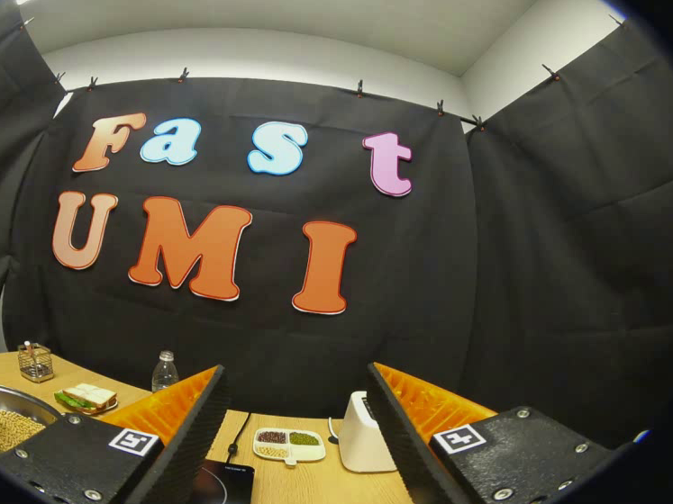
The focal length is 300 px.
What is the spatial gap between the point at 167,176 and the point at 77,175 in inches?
14.46

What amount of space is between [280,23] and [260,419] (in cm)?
242.1

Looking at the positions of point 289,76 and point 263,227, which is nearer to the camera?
point 263,227

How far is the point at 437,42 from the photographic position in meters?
1.460

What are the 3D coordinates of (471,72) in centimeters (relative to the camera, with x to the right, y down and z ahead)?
(111.8, -152.9, 163.1)

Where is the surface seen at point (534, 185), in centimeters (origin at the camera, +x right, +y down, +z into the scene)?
(66.5, -23.3, 76.4)

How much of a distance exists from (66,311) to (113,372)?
0.268 m

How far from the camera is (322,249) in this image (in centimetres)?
78.2

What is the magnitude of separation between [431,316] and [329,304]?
330 mm

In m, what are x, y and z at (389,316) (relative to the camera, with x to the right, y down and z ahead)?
(0.157, 0.210, 0.811)

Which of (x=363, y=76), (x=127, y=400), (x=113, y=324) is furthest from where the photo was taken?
(x=363, y=76)

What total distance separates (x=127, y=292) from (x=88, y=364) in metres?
0.356

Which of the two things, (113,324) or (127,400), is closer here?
(127,400)

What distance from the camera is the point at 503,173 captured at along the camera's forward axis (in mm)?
891

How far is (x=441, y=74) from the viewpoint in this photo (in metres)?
1.734

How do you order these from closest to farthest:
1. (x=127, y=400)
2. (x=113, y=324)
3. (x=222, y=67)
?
(x=127, y=400) < (x=113, y=324) < (x=222, y=67)

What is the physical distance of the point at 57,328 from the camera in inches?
22.23

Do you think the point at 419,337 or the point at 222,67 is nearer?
the point at 419,337

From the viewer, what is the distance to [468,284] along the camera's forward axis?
88.8 cm

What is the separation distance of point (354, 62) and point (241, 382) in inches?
81.37

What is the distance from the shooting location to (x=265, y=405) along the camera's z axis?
2.354 feet

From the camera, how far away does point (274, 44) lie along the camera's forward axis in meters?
1.406

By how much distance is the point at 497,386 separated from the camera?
27.98 inches
